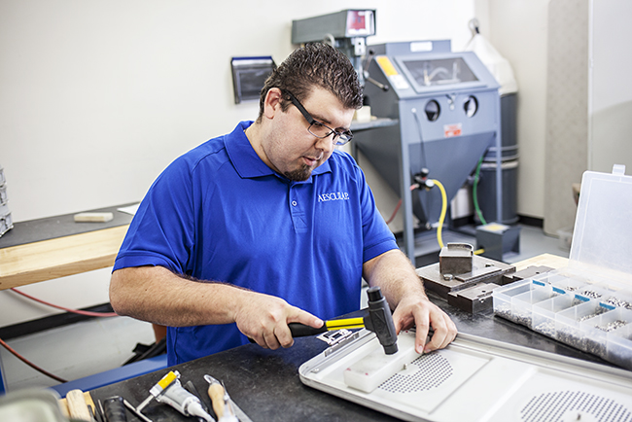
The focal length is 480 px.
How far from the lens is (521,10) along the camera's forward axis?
4.00m

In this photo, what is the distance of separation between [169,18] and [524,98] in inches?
115

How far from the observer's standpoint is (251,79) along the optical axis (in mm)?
3307

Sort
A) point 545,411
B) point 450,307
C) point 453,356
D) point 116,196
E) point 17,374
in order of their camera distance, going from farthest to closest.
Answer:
1. point 116,196
2. point 17,374
3. point 450,307
4. point 453,356
5. point 545,411

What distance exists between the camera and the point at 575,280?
110 centimetres

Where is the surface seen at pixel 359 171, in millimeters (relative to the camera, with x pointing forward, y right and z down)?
(1449, 130, -118)

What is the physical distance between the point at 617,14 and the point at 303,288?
9.10ft

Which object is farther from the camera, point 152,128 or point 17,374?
point 152,128

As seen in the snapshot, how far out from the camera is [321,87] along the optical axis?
1148 millimetres

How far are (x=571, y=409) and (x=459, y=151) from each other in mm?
2878

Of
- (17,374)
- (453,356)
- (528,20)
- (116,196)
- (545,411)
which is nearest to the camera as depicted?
(545,411)

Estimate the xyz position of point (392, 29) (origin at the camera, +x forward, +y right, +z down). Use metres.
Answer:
(3.87, 0.61, -1.45)

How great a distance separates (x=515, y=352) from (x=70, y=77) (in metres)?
2.81

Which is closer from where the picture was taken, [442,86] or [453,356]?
[453,356]

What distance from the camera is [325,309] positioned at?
51.0 inches

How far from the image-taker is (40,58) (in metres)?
2.71

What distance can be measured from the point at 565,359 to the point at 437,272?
0.44 metres

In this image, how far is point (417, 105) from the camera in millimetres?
3152

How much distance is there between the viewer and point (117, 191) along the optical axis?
3.04 m

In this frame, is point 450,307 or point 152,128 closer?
point 450,307

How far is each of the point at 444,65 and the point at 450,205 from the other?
4.24ft

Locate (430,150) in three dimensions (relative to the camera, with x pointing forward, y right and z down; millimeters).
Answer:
(3289, 778, -414)

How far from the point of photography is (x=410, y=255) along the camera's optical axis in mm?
3320
